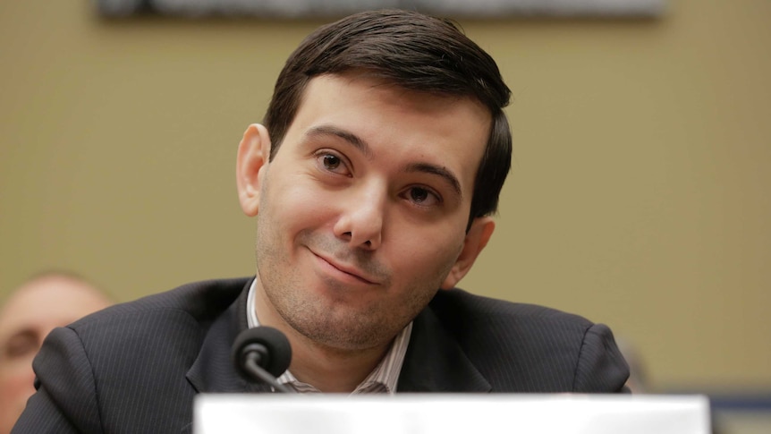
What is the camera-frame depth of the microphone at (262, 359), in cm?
329.3
